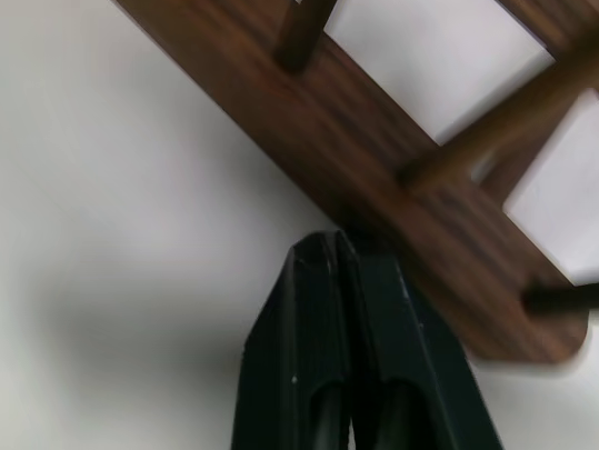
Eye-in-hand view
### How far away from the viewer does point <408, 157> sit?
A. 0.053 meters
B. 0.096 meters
B. 0.096 meters

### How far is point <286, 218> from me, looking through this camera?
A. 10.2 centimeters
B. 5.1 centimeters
A. 10.2 centimeters

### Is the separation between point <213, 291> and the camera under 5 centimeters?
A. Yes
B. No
B. No

